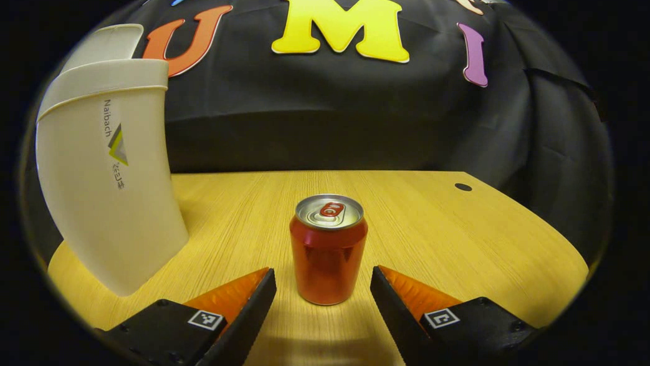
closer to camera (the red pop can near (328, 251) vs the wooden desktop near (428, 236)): The red pop can.
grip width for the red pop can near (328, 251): 5.7 centimeters.
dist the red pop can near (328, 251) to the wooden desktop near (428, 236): 22.7 centimeters.
